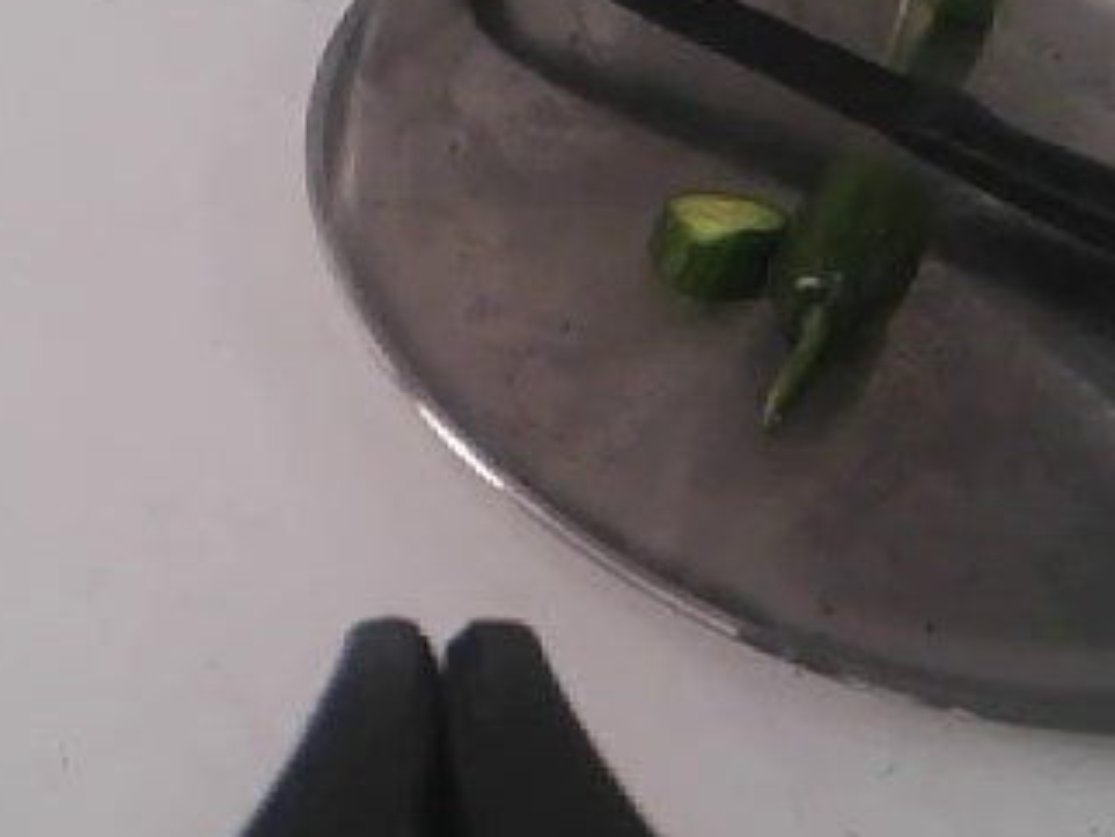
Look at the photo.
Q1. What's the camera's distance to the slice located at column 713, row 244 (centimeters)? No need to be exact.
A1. 34 cm

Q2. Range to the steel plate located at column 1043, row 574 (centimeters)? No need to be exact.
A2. 30 cm

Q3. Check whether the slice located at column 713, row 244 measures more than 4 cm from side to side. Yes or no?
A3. no

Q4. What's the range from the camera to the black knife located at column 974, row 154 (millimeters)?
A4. 352 mm

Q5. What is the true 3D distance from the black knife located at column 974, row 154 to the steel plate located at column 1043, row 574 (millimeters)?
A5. 95 mm

